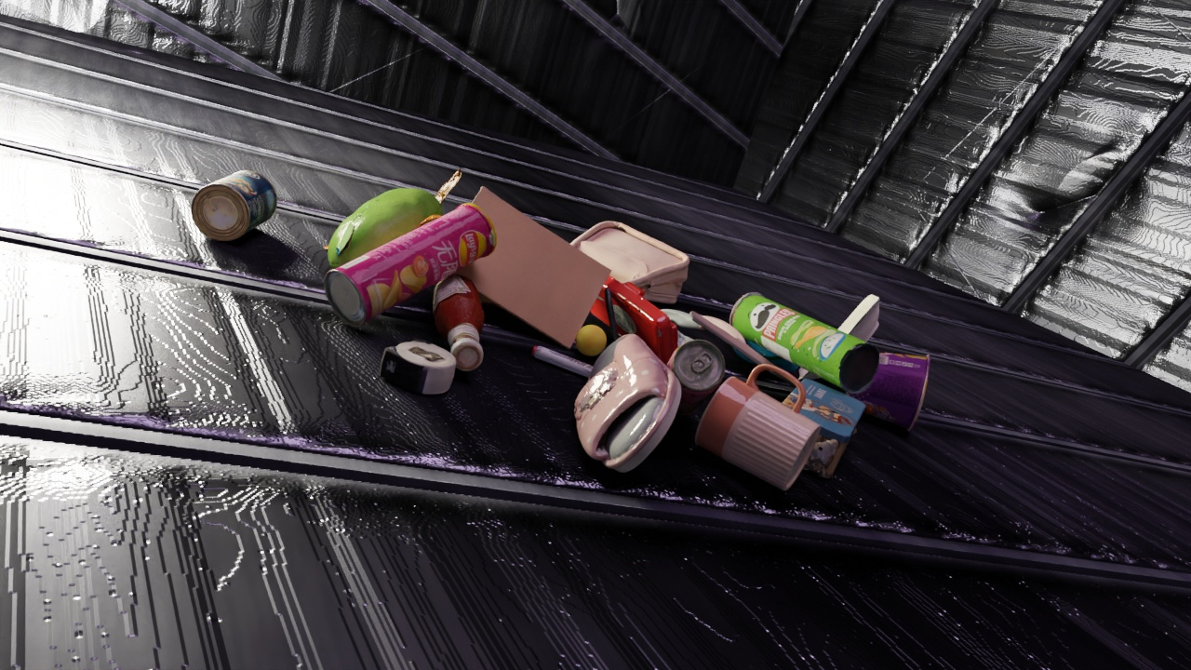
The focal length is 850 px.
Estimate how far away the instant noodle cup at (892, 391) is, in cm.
121.5
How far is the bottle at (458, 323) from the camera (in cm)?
98.4
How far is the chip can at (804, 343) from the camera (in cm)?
117.7
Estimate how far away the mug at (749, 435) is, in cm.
90.0
